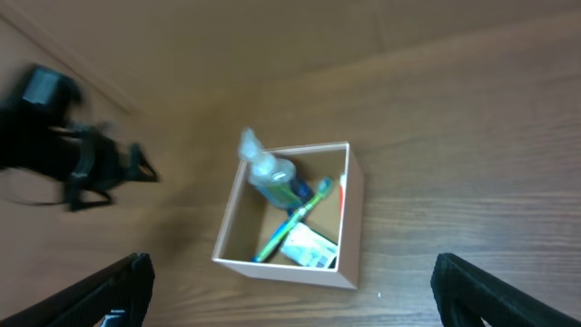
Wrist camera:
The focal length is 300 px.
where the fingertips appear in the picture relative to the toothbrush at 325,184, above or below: below
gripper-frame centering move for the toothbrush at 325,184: 63 millimetres to the right, 179 millimetres down
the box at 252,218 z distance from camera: 520 millimetres
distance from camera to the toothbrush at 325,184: 516 millimetres
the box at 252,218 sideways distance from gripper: 64 millimetres to the left
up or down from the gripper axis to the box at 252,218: down
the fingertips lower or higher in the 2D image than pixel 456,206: lower
